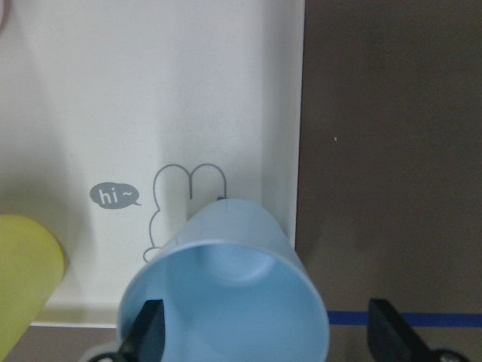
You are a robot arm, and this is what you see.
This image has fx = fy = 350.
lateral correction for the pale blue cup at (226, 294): Left.
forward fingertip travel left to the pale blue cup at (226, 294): 0.04 metres.
